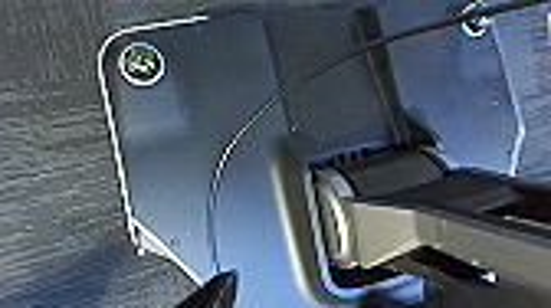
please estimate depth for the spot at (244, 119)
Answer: approximately 0.403 m
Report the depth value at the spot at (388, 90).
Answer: approximately 0.476 m
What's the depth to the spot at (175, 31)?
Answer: approximately 0.390 m
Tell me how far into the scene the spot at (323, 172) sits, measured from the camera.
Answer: approximately 0.374 m
